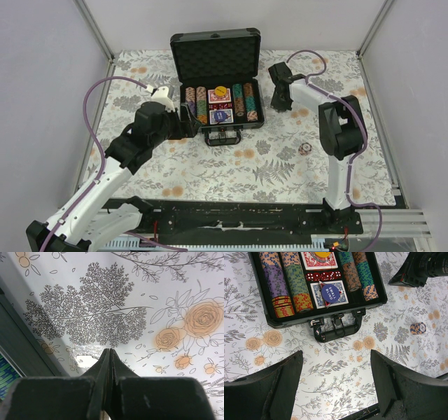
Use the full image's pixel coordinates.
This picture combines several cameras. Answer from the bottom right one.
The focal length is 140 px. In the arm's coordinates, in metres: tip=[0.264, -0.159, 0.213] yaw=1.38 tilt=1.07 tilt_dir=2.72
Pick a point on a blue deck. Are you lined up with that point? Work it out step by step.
Blue deck: pixel (315, 299)
Where the gripper would land if it went straight down: (305, 356)
Offset right in the image ≈ 0.016 m
Offset up in the image ≈ 0.138 m
Image right, in the arm's axes = (cos(yaw), sin(yaw)) = (cos(1.38), sin(1.38)) = (0.190, 0.982)
Image up, in the arm's axes = (-sin(yaw), cos(yaw)) = (-0.982, 0.190)
Move = offset right · image right + offset up · image up = 0.016 · (0.190, 0.982) + 0.138 · (-0.982, 0.190) = (-0.132, 0.042) m
Goal = tip + move = (0.264, -0.159) + (-0.132, 0.042) = (0.132, -0.117) m
Length of the move = √((-0.132)² + 0.042²) = 0.139 m
Lined up (within 0.02 m)? 0.139 ≥ 0.02, so no
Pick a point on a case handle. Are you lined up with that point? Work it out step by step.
Case handle: pixel (336, 327)
Where the gripper would land if it went straight down: (305, 356)
Offset right in the image ≈ 0.078 m
Offset up in the image ≈ 0.077 m
Image right, in the arm's axes = (cos(yaw), sin(yaw)) = (cos(1.38), sin(1.38)) = (0.190, 0.982)
Image up, in the arm's axes = (-sin(yaw), cos(yaw)) = (-0.982, 0.190)
Move = offset right · image right + offset up · image up = 0.078 · (0.190, 0.982) + 0.077 · (-0.982, 0.190) = (-0.061, 0.091) m
Goal = tip + move = (0.264, -0.159) + (-0.061, 0.091) = (0.203, -0.068) m
Length of the move = √((-0.061)² + 0.091²) = 0.110 m
Lined up (within 0.02 m)? 0.110 ≥ 0.02, so no
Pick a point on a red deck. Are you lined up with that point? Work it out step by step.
Red deck: pixel (318, 262)
Where the gripper would land if it went straight down: (305, 356)
Offset right in the image ≈ 0.020 m
Offset up in the image ≈ 0.237 m
Image right, in the arm's axes = (cos(yaw), sin(yaw)) = (cos(1.38), sin(1.38)) = (0.190, 0.982)
Image up, in the arm's axes = (-sin(yaw), cos(yaw)) = (-0.982, 0.190)
Move = offset right · image right + offset up · image up = 0.020 · (0.190, 0.982) + 0.237 · (-0.982, 0.190) = (-0.229, 0.065) m
Goal = tip + move = (0.264, -0.159) + (-0.229, 0.065) = (0.035, -0.094) m
Length of the move = √((-0.229)² + 0.065²) = 0.238 m
Lined up (within 0.02 m)? 0.238 ≥ 0.02, so no
